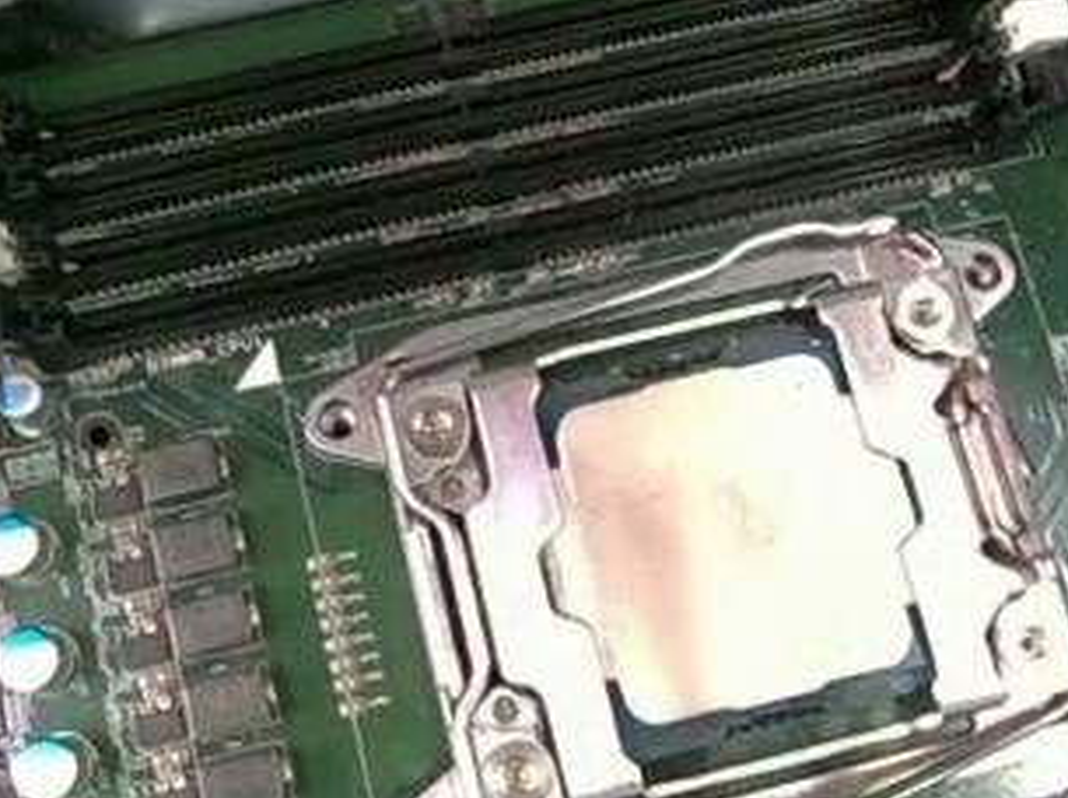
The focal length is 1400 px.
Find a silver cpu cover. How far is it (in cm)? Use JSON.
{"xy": [670, 540], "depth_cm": 18.1}
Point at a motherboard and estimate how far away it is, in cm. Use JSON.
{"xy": [187, 495], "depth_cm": 18.4}
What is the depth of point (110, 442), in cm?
19.0
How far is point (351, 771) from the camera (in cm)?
18.1
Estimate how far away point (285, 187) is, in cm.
19.9
